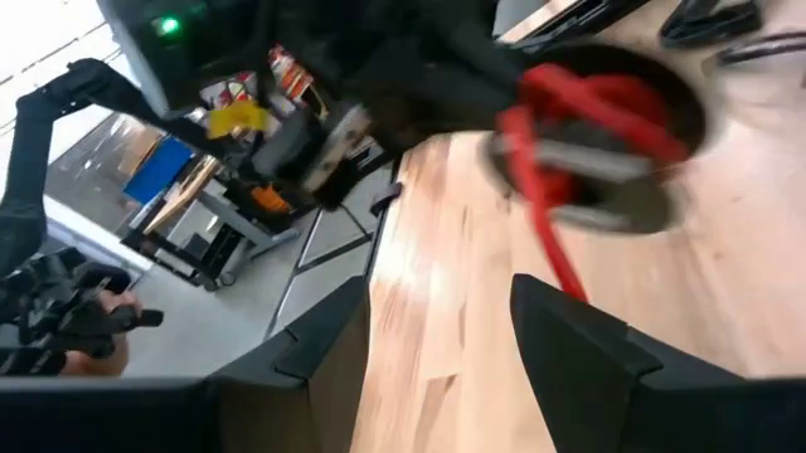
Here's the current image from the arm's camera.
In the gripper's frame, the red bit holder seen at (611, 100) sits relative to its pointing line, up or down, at 0.047m up.
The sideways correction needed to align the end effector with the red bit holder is 0.052m to the right.
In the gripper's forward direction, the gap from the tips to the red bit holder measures 0.030m.
